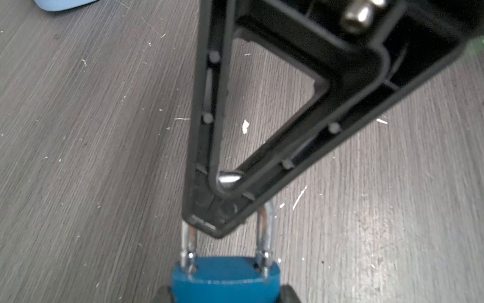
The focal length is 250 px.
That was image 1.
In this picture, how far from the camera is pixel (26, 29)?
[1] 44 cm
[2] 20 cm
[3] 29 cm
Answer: 3
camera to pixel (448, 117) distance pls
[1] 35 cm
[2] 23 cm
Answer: 2
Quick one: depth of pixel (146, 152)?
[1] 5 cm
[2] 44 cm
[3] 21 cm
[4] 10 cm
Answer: 3
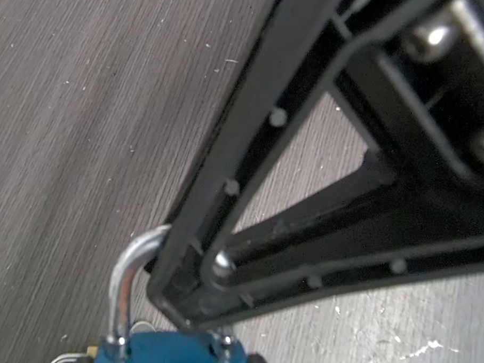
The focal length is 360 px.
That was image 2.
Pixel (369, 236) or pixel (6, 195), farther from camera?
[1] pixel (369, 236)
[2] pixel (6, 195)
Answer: 2
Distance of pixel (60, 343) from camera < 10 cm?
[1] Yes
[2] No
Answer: 2
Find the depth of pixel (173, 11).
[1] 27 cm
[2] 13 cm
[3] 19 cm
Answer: 1
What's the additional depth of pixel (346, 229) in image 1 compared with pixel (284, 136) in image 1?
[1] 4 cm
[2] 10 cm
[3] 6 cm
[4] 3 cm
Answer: 2
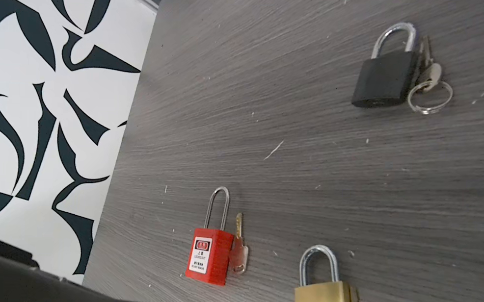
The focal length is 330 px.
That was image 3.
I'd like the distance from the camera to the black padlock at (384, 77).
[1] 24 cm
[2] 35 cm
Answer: 1
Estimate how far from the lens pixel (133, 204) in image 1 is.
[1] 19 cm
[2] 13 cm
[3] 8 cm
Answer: 1
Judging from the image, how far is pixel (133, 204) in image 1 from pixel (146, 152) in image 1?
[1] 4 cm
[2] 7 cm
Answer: 1
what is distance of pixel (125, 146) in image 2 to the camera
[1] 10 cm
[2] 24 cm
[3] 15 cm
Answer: 2
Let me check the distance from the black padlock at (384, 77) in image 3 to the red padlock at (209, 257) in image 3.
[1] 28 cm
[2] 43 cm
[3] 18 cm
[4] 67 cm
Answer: 3
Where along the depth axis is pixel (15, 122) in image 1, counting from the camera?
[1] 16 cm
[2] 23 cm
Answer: 2
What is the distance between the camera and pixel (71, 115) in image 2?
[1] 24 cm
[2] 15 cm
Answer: 1
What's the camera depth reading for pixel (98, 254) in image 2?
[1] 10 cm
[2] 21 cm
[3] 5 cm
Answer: 2
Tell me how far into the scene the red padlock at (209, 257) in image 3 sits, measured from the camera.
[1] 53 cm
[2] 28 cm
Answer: 2
